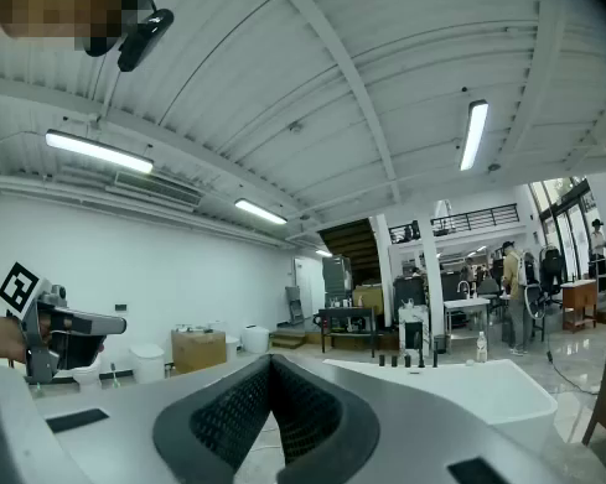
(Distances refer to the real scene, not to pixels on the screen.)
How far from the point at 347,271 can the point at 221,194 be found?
293.1 centimetres

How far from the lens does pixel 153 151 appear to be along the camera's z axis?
1.664 metres

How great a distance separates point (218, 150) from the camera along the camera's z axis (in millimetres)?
1935

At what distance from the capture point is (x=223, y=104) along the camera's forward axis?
4.682 feet

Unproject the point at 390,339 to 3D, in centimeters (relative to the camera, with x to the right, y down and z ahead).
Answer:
(159.4, 166.6, 289.1)

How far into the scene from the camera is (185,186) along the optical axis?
89.13 inches

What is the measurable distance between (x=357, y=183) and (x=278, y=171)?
126.9cm

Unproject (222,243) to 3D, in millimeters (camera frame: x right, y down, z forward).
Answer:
(-1640, -1, 3590)

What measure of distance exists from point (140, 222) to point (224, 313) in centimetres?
223.3

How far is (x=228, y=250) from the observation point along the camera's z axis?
3687 millimetres

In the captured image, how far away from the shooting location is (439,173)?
264.7 cm

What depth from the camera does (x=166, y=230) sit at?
8.750 ft

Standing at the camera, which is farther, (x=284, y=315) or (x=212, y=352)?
(x=284, y=315)

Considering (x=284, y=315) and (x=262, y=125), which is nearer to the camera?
(x=262, y=125)

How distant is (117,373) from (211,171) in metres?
3.124

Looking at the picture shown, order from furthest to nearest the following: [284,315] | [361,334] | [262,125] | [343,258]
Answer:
[284,315], [343,258], [361,334], [262,125]

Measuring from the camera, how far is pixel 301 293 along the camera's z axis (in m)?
5.415

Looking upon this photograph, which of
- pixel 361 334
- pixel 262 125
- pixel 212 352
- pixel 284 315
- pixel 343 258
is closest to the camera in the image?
pixel 262 125

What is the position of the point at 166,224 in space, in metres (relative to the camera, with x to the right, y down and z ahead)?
(-2.250, -0.353, 2.639)

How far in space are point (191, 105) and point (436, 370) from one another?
9.398 feet

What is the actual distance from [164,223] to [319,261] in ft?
16.041

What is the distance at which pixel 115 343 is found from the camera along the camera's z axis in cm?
154.2
